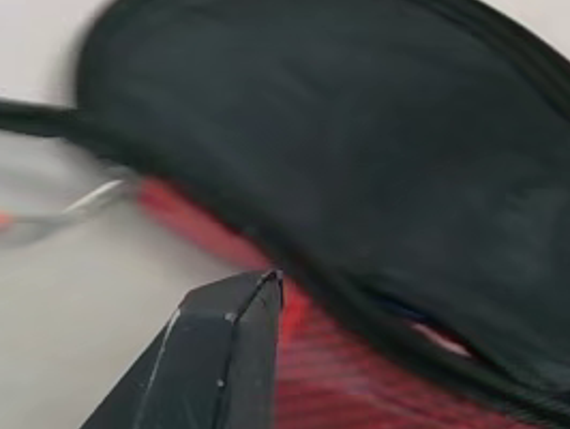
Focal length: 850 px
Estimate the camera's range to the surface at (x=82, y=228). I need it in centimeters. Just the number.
23.3
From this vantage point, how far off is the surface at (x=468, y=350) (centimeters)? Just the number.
20.6
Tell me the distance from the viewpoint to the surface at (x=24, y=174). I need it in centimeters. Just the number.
24.5
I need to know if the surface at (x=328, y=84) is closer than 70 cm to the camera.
yes
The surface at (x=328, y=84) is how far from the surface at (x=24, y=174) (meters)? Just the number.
0.104
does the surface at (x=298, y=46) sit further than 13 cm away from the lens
yes
